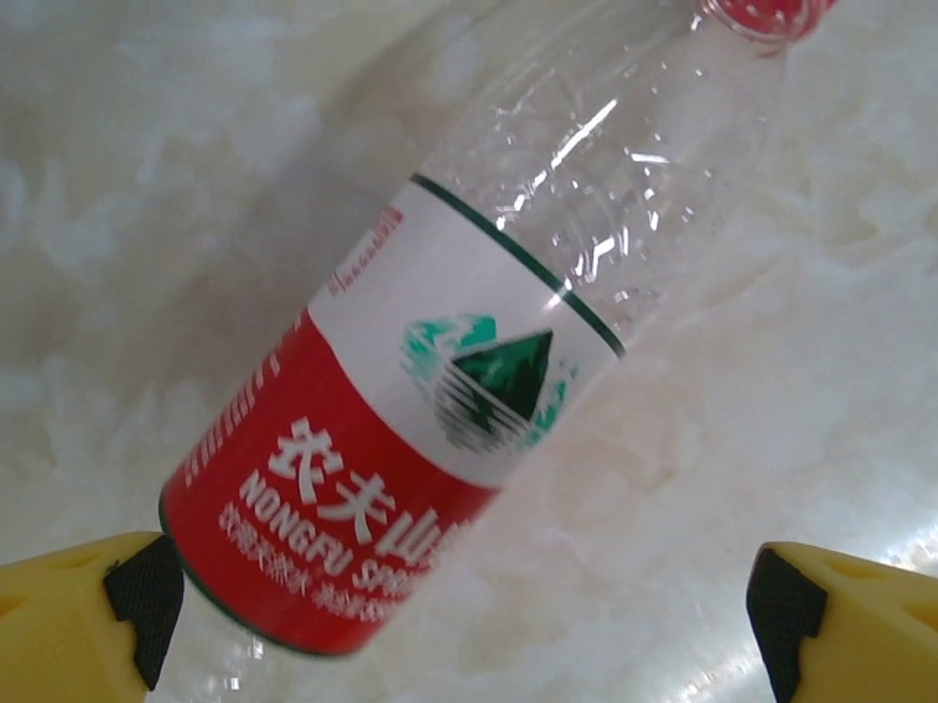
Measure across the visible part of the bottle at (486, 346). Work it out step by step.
Physical size ~ 5.5 cm
Opposite edges: (358, 243), (569, 412)
Apparent size = sqrt((569 - 358)**2 + (412 - 243)**2) = 270 px
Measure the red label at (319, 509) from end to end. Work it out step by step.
Physical size ~ 5.4 cm
Opposite edges: (217, 421), (410, 587)
Apparent size = sqrt((410 - 217)**2 + (587 - 421)**2) = 255 px
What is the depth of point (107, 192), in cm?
17.7
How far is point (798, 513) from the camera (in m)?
0.161
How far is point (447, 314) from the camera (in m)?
0.104
